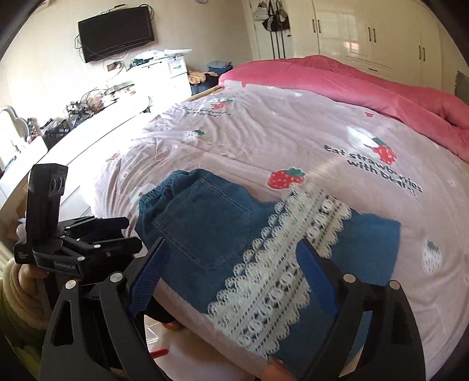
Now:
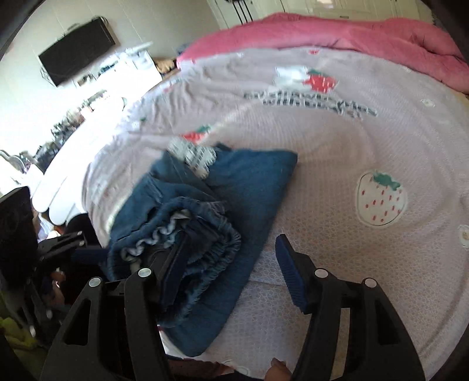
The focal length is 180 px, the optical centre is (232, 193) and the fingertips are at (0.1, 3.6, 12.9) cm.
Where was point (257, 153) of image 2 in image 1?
[383, 222]
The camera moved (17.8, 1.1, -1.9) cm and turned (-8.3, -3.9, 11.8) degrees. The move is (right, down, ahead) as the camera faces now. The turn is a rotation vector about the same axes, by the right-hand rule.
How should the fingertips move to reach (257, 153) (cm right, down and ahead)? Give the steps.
Match in image 1: (383, 222)
Lens distortion: too large to triangulate
Depth ~ 17.3 cm
Right of the camera = (x - centre x) * depth / focal length = (257 - 232) * 17.3 / 180 = 2.4 cm
Down from the camera = (y - centre y) * depth / focal length = (153 - 193) * 17.3 / 180 = -3.8 cm
Offset = (right, down, depth) - fingertips = (2.4, -3.8, 17.3) - (0.1, 3.6, 12.9) = (2.3, -7.4, 4.4) cm
Between the fingers? no
